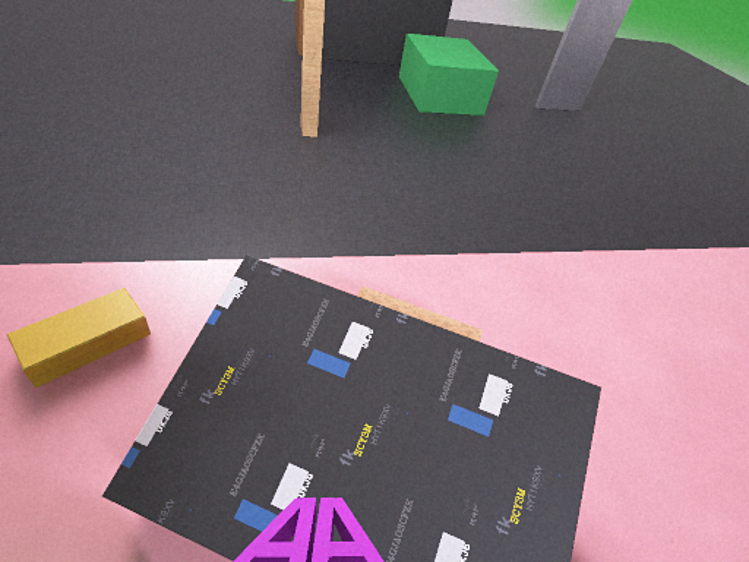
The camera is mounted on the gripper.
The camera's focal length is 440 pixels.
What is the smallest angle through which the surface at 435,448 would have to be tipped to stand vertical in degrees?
69
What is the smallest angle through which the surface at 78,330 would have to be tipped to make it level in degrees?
0
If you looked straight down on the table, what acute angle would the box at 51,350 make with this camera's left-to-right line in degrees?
43
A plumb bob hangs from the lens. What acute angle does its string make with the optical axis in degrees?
46
